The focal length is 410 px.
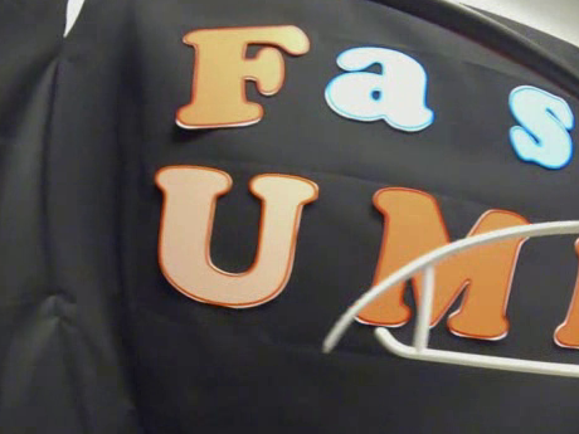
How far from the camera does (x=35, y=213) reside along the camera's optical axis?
69.5 centimetres

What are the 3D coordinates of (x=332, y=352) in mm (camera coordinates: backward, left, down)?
(-755, -91, 303)

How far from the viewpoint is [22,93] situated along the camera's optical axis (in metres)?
0.657

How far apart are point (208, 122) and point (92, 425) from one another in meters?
0.829

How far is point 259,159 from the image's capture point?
812 millimetres

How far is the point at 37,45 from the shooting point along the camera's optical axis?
0.689 metres

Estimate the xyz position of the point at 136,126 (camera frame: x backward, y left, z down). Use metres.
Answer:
(-0.844, 0.333, -0.245)

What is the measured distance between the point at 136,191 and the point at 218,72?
35.1cm

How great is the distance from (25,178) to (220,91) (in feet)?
1.475

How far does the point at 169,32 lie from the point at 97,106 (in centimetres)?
27.3

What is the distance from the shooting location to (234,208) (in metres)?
0.802

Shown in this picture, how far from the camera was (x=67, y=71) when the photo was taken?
78.4cm

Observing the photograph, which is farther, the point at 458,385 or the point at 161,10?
the point at 161,10

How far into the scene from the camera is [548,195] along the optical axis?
0.757 meters

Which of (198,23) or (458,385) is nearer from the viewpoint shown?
(458,385)

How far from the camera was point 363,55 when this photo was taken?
0.842 m

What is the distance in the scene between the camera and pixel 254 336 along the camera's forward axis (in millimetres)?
770

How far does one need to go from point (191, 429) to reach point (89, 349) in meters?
0.312

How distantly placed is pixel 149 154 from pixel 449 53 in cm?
74.0

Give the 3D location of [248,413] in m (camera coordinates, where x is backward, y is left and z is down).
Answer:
(-0.745, 0.082, 0.463)
